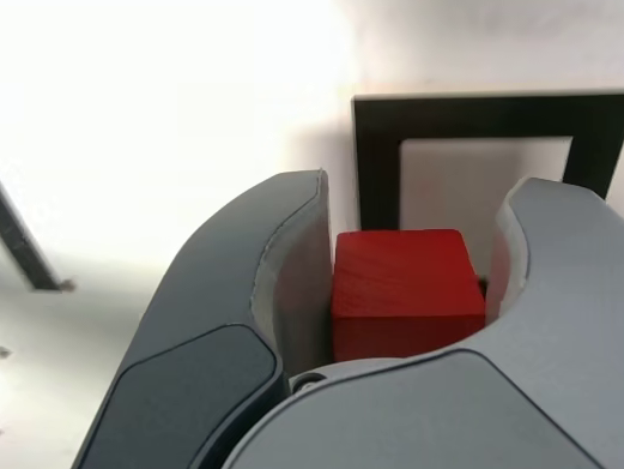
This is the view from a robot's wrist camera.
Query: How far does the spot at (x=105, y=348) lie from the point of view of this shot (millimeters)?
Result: 298 millimeters
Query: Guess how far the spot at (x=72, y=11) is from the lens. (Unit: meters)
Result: 0.165 meters
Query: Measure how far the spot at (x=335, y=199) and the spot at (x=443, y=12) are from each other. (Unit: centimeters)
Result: 8.4 centimeters
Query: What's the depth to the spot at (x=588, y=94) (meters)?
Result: 0.154 meters
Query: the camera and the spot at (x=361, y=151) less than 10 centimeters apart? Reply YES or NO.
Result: NO
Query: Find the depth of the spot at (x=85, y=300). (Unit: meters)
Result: 0.270 meters
